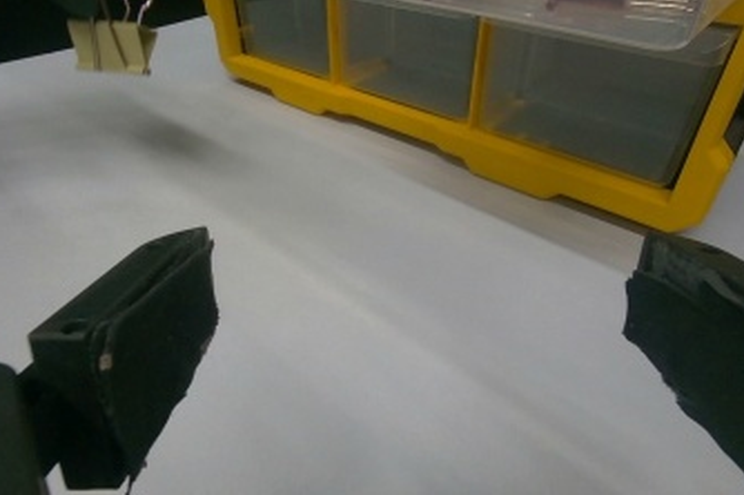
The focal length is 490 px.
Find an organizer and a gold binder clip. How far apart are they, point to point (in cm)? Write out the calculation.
Organizer: pixel (586, 117), depth ≈ 26.0 cm
Gold binder clip: pixel (114, 43), depth ≈ 28.4 cm
Offset in the image plane ≈ 27.2 cm
Depth offset = 28.4 − 26.0 = 2.4 cm
Distance = √(offset in the image plane² + depth offset²) = √(27.2² + 2.4²) = 27.3 cm
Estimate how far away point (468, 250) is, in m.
0.251
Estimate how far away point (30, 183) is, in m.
0.316
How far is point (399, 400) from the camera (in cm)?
18.4
